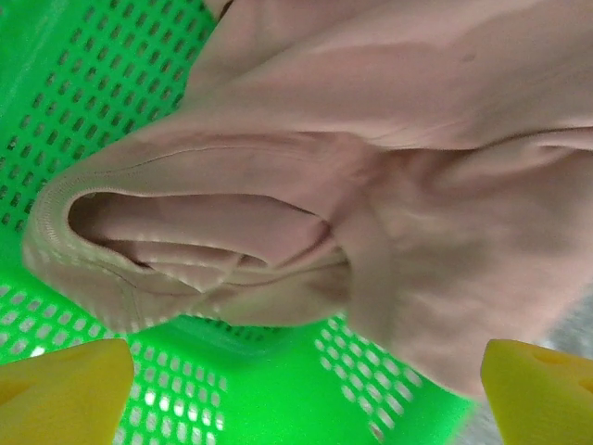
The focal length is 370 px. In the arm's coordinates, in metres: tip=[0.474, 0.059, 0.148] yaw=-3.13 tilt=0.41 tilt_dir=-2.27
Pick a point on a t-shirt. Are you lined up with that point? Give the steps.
T-shirt: at (417, 185)
Going straight down, the gripper lands at: (261, 278)
Error right in the picture: about 0.064 m
Error up in the picture: about 0.041 m
Picture right, in the arm's axes = (cos(yaw), sin(yaw)) = (cos(-3.13), sin(-3.13)) = (-1.000, -0.012)
Picture up, in the arm's axes = (-sin(yaw), cos(yaw)) = (0.012, -1.000)
Move = error right * picture right + error up * picture up = 0.064 * (-1.000, -0.012) + 0.041 * (0.012, -1.000) = (-0.064, -0.042) m
New position = tip + move = (0.474, 0.059) + (-0.064, -0.042) = (0.410, 0.017) m
Length of the move = sqrt((-0.064)^2 + (-0.042)^2) = 0.077 m
Lined up (within 0.02 m)? 0.077 >= 0.02, so no
